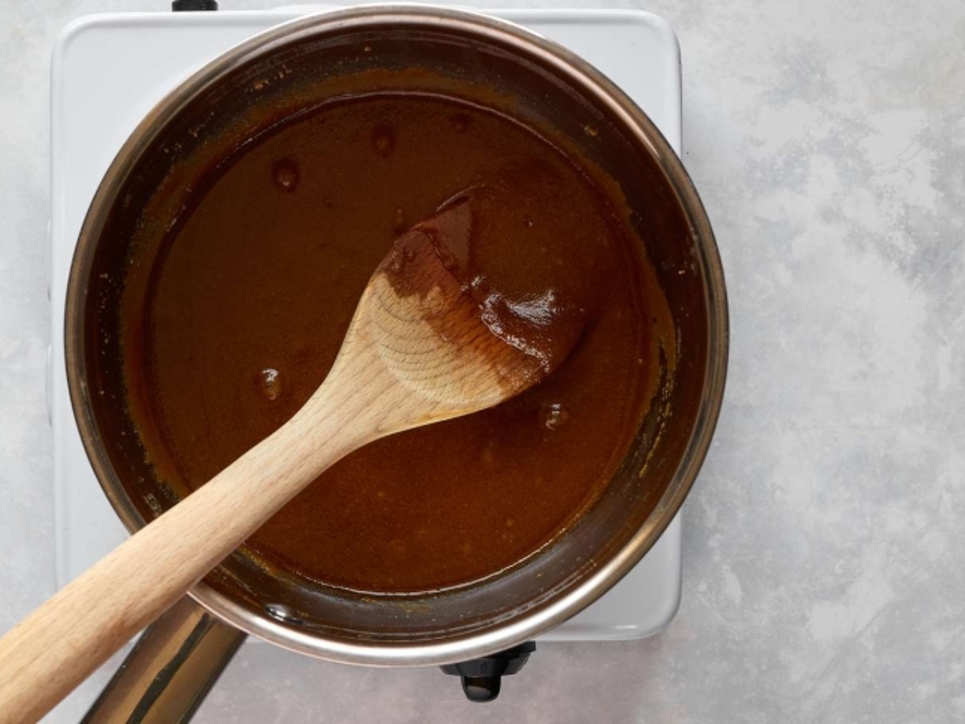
Euclidean distance the wooden spoon at 187,540 to the saucepan at 160,210: 5.0 inches
lens-to-saucepan at 160,210 distance: 21.0 inches
the wooden spoon at 187,540 z distance from camera: 17.7 inches
the point at 36,579 / the point at 831,338 distance: 12.4 inches
camera depth of the point at 597,184: 21.1 inches
the point at 36,579 depth estimate: 25.3 inches
